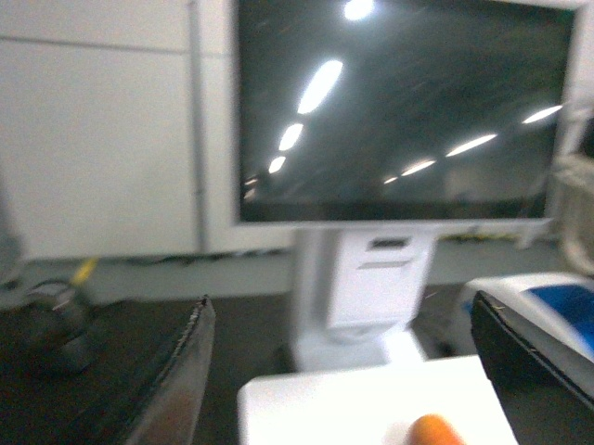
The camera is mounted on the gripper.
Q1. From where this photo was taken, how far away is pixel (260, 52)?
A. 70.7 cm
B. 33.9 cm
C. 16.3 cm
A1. B. 33.9 cm

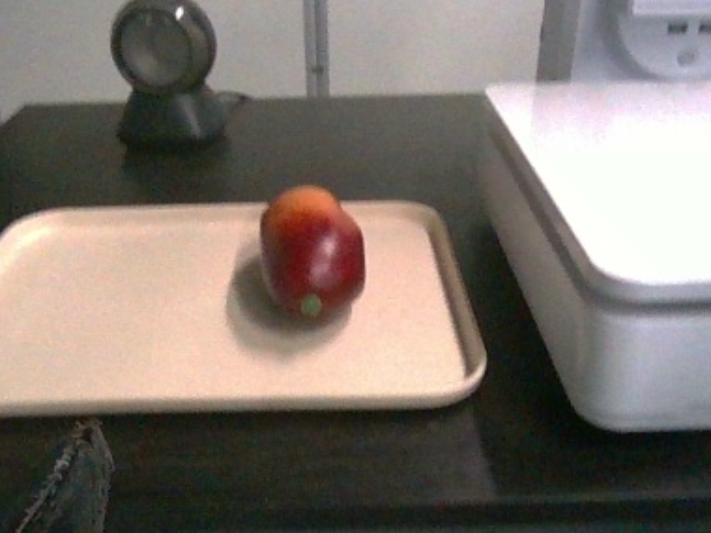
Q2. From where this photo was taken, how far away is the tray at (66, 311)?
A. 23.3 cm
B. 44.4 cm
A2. B. 44.4 cm

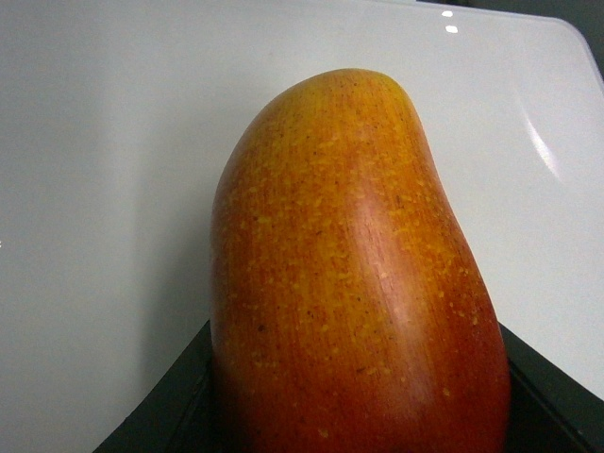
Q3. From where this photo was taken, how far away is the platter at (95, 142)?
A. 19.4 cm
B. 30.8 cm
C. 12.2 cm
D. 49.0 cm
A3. C. 12.2 cm

